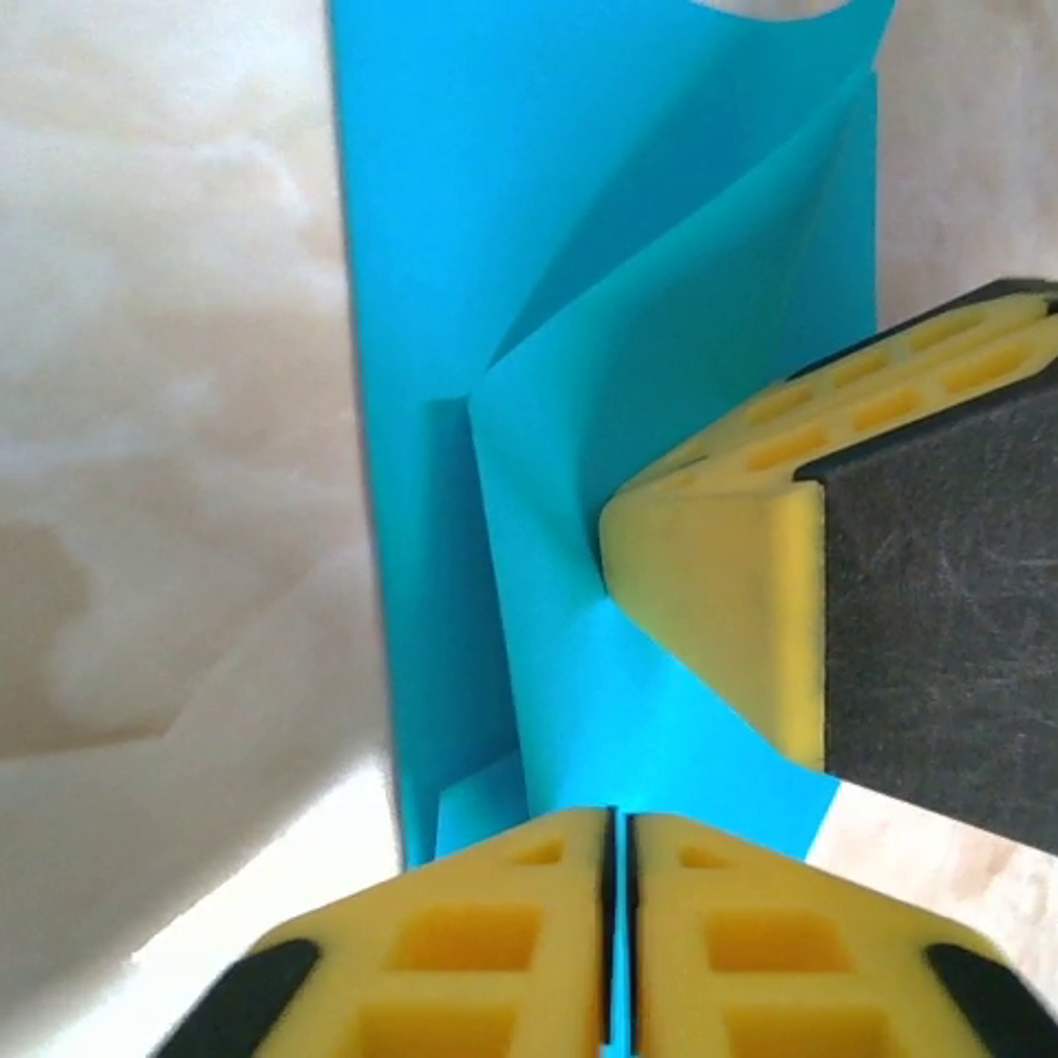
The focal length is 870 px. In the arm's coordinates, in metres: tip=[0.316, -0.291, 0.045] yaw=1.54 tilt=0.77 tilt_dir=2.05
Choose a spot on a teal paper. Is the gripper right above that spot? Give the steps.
Teal paper: pixel (613, 197)
Going straight down, the gripper lands at: (483, 775)
Error right in the image ≈ 0.020 m
Error up in the image ≈ 0.078 m
Image right, in the arm's axes = (cos(yaw), sin(yaw)) = (cos(1.54), sin(1.54)) = (0.031, 1.000)
Image up, in the arm's axes = (-sin(yaw), cos(yaw)) = (-1.000, 0.031)
Move = error right * image right + error up * image up = 0.020 * (0.031, 1.000) + 0.078 * (-1.000, 0.031) = (-0.077, 0.022) m
New position = tip + move = (0.316, -0.291) + (-0.077, 0.022) = (0.239, -0.269) m
Length of the move = sqrt((-0.077)^2 + 0.022^2) = 0.080 m
Lined up (within 0.02 m)? 0.080 >= 0.02, so no
